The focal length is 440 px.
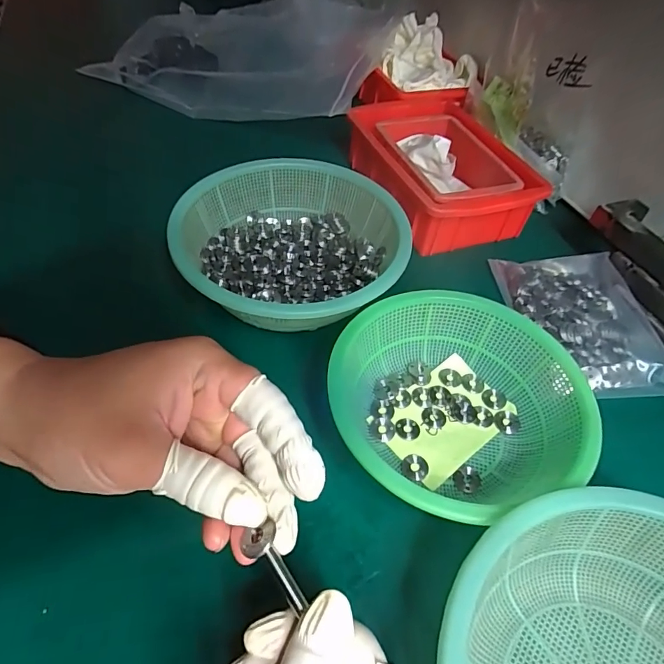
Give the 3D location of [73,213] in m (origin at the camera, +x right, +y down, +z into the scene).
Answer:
(-0.365, -0.167, 0.624)

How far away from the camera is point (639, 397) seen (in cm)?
34.4

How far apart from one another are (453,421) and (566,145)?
355mm

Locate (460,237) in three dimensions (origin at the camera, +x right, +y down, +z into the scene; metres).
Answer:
(0.124, -0.091, 0.429)

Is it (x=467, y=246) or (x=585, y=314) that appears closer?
(x=585, y=314)

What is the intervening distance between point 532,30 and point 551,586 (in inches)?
20.19

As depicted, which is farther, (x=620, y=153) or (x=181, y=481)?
(x=620, y=153)

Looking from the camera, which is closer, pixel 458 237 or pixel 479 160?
pixel 458 237

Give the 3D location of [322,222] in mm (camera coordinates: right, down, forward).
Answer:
(-9, -105, 424)

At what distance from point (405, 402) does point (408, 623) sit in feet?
0.450

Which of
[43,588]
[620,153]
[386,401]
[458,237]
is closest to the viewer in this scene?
[43,588]

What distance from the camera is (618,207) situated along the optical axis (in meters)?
0.406

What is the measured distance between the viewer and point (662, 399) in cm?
34.1

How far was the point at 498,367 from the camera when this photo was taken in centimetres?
33.6

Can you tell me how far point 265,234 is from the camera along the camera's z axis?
0.420 meters

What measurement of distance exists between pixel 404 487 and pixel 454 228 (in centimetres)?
26.0

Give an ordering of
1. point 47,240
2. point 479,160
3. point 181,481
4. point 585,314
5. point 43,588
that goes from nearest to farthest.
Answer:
point 181,481 < point 43,588 < point 585,314 < point 479,160 < point 47,240

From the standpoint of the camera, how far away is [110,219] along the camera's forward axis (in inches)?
24.86

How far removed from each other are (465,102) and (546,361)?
398 mm

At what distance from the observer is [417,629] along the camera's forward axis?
0.229 m

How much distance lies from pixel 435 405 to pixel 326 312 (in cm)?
10.6

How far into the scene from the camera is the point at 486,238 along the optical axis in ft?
1.470

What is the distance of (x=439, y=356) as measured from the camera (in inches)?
13.89
